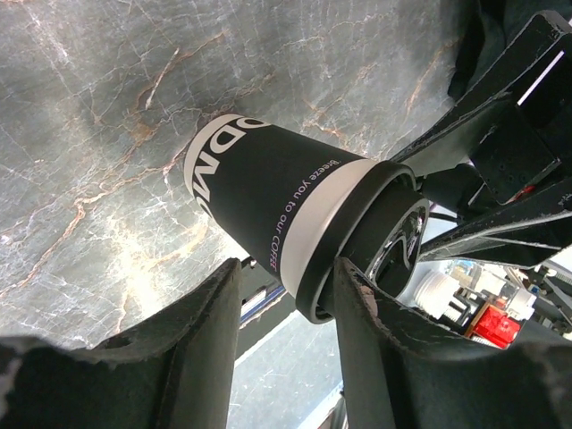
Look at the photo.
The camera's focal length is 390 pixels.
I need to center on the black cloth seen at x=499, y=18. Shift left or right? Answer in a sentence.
With respect to the fingers, the black cloth seen at x=499, y=18 is located on the right.
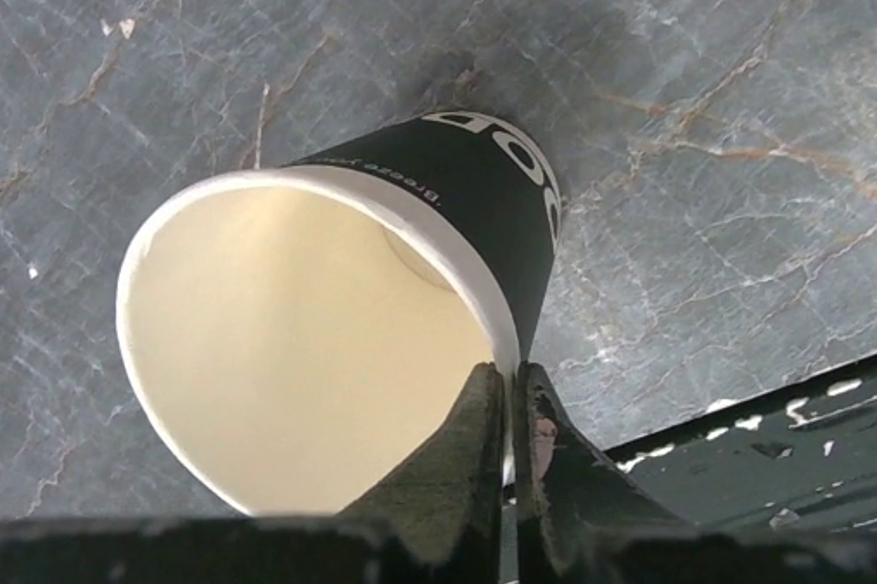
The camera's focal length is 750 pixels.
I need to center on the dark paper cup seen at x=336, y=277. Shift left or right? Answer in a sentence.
With respect to the fingers, the dark paper cup seen at x=336, y=277 is located on the left.
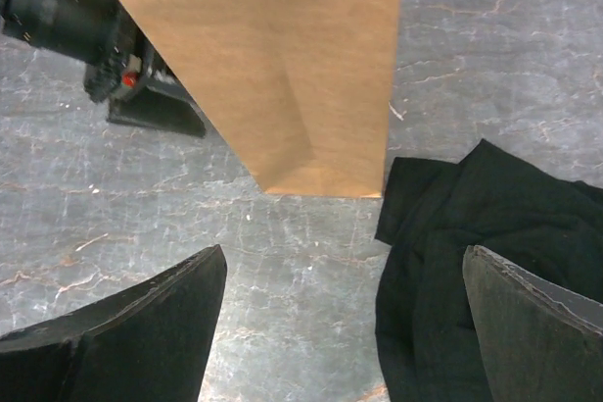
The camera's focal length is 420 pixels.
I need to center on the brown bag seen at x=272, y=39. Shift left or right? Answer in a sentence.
With respect to the fingers, the brown bag seen at x=272, y=39 is located on the left.
